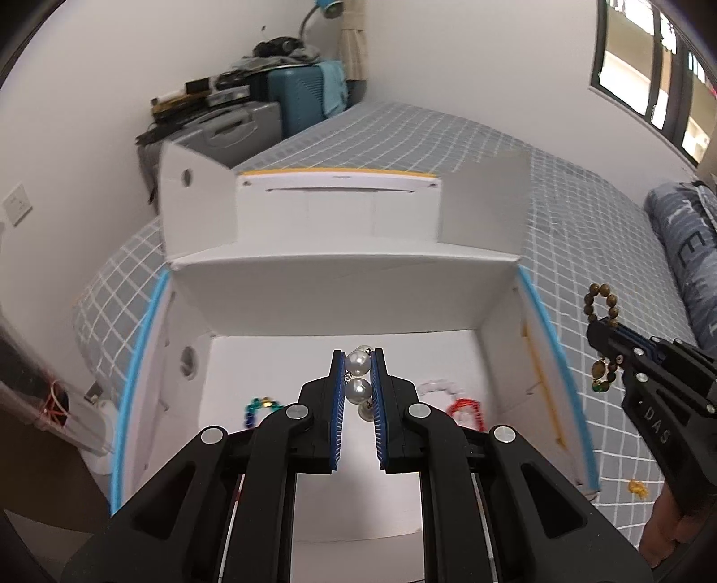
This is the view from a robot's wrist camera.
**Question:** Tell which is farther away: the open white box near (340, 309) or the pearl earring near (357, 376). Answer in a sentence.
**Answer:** Of the two, the open white box near (340, 309) and the pearl earring near (357, 376), the farther is the open white box.

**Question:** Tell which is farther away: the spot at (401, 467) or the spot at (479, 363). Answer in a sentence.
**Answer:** Of the two, the spot at (401, 467) and the spot at (479, 363), the farther is the spot at (479, 363).

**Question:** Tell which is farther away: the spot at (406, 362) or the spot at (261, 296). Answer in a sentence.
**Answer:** Of the two, the spot at (406, 362) and the spot at (261, 296), the farther is the spot at (406, 362).

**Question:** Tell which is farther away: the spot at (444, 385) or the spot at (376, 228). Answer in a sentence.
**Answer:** Of the two, the spot at (444, 385) and the spot at (376, 228), the farther is the spot at (376, 228).

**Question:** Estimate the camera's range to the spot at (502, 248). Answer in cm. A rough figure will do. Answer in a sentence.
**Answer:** In this image, the depth of the spot at (502, 248) is roughly 27 centimetres.

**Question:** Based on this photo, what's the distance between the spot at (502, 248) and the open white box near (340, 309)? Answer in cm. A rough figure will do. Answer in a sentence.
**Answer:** A straight line from the spot at (502, 248) to the open white box near (340, 309) would be 19 centimetres long.

